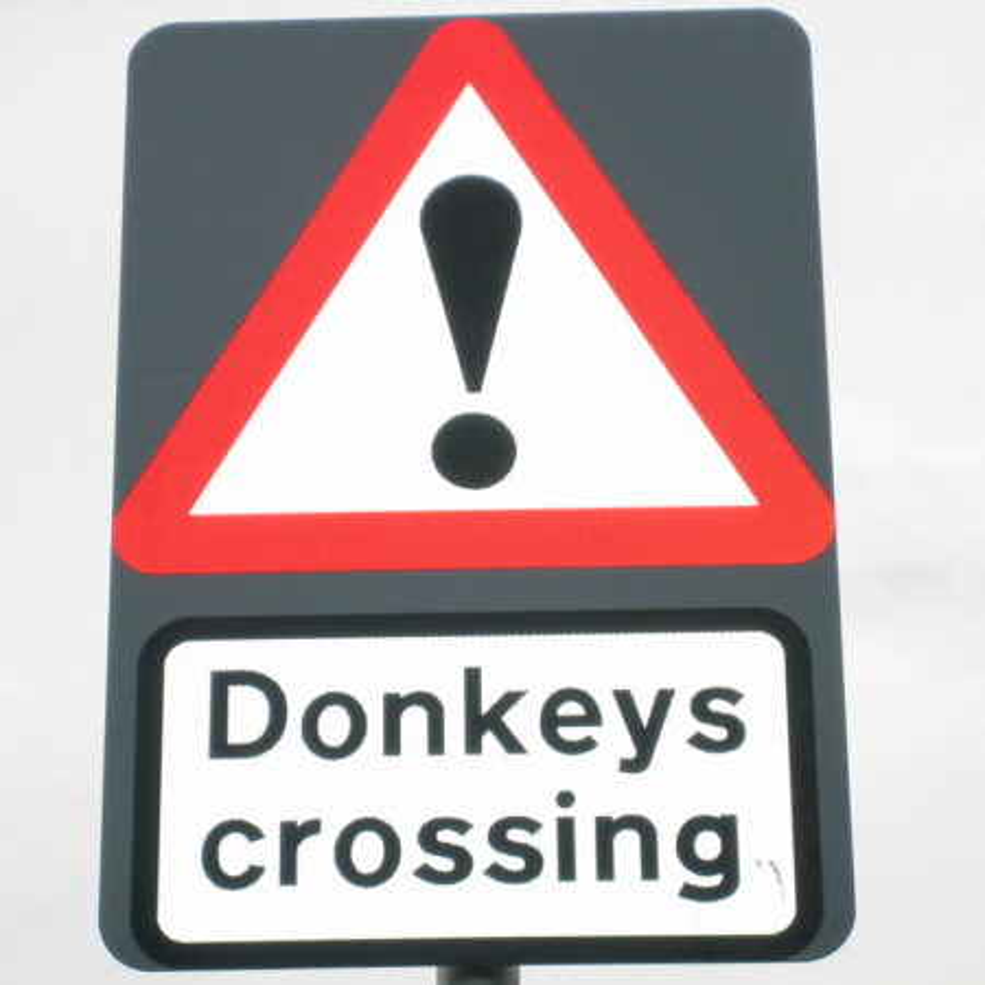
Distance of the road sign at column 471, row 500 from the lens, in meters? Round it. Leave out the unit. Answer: 2.18
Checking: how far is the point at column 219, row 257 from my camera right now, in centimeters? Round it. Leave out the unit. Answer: 227
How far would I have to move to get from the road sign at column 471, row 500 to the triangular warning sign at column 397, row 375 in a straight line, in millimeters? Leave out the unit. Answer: 128
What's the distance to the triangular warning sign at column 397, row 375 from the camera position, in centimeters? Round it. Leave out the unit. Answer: 221
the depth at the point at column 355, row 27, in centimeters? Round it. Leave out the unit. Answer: 235
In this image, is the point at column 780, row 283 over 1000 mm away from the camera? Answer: Yes.
